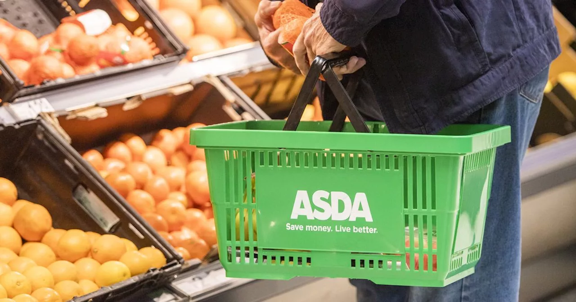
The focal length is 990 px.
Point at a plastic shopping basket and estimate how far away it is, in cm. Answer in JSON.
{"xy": [349, 196], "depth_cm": 126.9}
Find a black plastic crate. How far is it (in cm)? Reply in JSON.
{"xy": [156, 120], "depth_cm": 203.2}
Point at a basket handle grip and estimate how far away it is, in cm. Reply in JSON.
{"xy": [335, 87], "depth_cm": 127.7}
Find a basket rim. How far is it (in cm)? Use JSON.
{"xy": [349, 138], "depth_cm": 124.1}
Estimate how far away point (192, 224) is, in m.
1.830
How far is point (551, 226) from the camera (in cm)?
220.3
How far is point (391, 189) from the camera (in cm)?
126.2
